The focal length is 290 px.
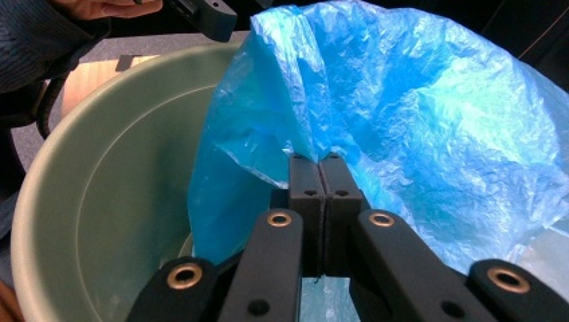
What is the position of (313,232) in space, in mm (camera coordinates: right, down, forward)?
(8, 20, 82)

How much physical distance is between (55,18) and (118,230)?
0.614 feet

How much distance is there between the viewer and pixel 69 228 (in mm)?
144

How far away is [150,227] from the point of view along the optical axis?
0.230 m

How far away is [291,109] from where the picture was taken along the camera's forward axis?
0.109 metres

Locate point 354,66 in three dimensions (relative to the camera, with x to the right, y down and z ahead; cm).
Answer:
(3.5, -4.7, 14.6)

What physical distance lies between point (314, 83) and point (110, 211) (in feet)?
0.503

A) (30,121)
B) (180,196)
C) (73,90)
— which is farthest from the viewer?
(73,90)

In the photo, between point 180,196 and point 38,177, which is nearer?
point 38,177

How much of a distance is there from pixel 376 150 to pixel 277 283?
11.3cm

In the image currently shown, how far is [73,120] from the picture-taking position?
0.512ft

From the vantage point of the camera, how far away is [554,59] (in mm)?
1214

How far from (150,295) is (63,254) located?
0.114 metres

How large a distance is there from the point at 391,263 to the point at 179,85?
0.198 metres

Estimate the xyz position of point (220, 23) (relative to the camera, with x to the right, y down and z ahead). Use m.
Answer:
(-0.035, -0.076, 0.162)

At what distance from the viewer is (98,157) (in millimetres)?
174

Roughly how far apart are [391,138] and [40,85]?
0.395 metres

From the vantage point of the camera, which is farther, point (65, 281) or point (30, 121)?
point (30, 121)

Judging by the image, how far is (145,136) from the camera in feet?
0.680

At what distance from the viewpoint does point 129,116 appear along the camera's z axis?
0.192 meters

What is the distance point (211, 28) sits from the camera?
16.5cm

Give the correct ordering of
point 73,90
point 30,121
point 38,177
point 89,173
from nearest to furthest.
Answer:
1. point 38,177
2. point 89,173
3. point 30,121
4. point 73,90
